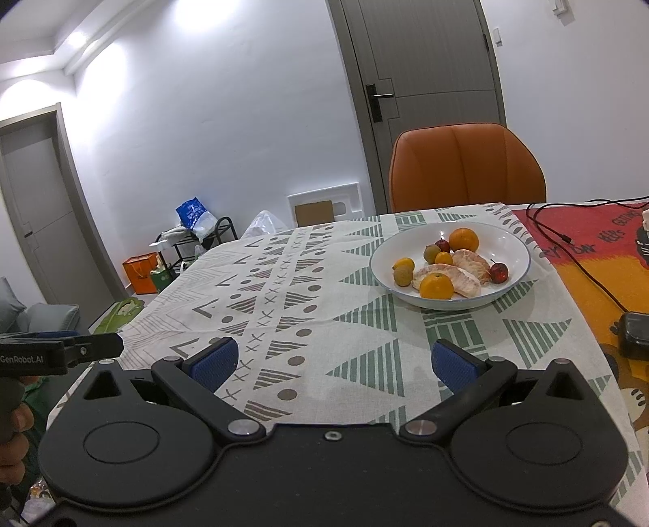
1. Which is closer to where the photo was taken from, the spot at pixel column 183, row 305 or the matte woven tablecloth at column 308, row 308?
the matte woven tablecloth at column 308, row 308
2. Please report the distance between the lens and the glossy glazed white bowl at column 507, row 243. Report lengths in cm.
approx. 36 centimetres
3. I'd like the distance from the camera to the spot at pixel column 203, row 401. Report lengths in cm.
approx. 6 centimetres
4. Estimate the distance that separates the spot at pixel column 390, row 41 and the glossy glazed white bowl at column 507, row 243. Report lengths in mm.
approx. 1600 millimetres
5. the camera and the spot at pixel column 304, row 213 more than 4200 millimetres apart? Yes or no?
no
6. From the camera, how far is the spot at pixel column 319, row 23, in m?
approx. 1.34 metres
